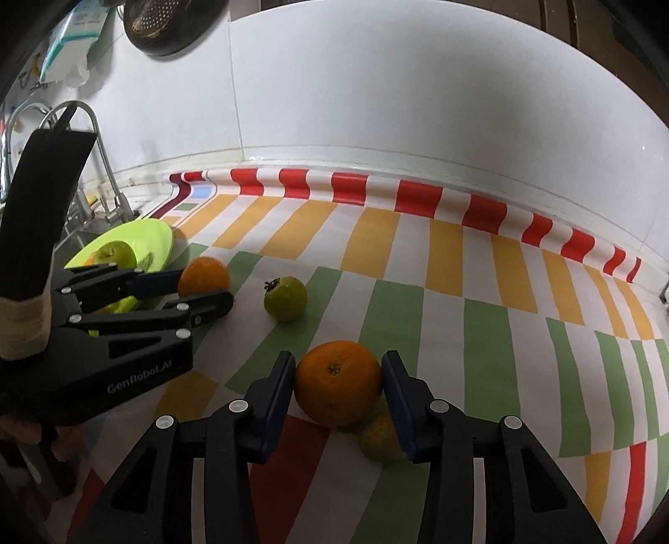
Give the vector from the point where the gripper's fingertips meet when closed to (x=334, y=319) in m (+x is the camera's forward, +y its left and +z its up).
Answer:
(0.040, 0.004, 0.016)

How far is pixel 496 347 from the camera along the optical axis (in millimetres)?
147

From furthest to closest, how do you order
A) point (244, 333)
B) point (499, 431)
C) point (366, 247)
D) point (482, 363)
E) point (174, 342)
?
1. point (366, 247)
2. point (244, 333)
3. point (482, 363)
4. point (174, 342)
5. point (499, 431)

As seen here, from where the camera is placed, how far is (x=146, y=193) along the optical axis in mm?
372

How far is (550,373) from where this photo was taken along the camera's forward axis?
0.127 meters

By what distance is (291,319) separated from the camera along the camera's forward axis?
163mm

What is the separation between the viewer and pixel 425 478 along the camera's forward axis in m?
0.096

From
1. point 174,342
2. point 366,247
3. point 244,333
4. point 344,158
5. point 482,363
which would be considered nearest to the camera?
point 174,342

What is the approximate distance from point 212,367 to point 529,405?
0.656ft

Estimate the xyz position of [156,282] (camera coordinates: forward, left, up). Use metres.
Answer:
(0.149, 0.127, 0.004)

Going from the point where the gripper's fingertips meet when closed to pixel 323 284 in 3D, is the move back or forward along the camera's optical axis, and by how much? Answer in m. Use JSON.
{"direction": "forward", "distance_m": 0.063}

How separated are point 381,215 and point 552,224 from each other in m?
0.194

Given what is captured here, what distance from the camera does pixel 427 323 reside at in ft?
0.540

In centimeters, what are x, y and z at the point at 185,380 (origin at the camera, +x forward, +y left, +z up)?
(13.4, 9.6, -5.8)

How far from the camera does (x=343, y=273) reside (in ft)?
0.657

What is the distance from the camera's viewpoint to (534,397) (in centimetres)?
11.7

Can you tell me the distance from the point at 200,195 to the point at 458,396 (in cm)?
39.4

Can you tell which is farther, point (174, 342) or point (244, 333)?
point (244, 333)

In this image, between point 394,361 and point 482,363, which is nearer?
point 394,361

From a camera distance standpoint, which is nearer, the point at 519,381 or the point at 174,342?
the point at 174,342

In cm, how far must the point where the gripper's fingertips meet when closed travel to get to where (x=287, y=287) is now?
5.6

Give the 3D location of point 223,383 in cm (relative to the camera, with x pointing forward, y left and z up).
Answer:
(13.5, 6.8, -5.7)

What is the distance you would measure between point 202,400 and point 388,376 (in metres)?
0.108

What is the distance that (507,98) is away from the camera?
0.157m

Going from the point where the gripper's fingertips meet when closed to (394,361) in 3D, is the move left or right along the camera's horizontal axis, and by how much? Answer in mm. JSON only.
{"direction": "right", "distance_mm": 23}

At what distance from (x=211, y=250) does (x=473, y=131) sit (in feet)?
0.940

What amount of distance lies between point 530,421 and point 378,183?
0.245m
